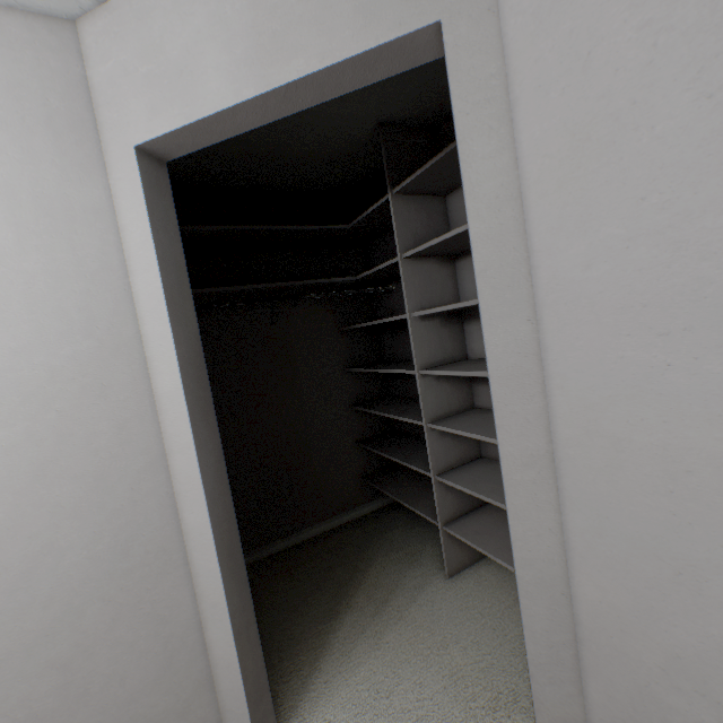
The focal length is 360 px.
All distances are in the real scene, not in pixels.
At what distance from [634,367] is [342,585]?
2063 mm

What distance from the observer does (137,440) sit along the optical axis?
1146mm

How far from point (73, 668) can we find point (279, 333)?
6.30 feet

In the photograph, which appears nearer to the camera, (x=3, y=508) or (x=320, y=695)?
(x=3, y=508)

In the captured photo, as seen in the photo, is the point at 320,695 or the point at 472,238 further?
the point at 320,695

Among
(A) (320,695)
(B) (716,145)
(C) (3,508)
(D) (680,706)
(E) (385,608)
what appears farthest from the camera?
(E) (385,608)

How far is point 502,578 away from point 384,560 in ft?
2.31

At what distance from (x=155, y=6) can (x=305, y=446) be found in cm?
235

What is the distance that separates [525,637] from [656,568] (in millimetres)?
405

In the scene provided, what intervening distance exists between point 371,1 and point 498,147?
459 mm

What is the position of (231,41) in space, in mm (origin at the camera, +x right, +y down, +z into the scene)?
(-342, -839, 947)

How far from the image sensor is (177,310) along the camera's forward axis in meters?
1.15

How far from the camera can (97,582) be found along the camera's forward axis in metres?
1.10

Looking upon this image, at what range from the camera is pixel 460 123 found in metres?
0.81

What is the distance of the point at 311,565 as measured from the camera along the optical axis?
2375 mm

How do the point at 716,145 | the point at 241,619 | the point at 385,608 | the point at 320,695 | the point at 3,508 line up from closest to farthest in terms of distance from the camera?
the point at 716,145, the point at 3,508, the point at 241,619, the point at 320,695, the point at 385,608

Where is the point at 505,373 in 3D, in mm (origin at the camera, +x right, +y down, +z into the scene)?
(339, 28, 851)

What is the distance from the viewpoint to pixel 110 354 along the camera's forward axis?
43.9 inches

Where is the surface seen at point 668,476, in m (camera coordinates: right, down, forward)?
(0.55, 0.20, 0.65)

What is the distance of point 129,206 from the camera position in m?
1.11

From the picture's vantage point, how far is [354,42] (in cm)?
86

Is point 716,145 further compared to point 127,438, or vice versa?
point 127,438

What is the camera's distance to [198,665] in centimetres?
122
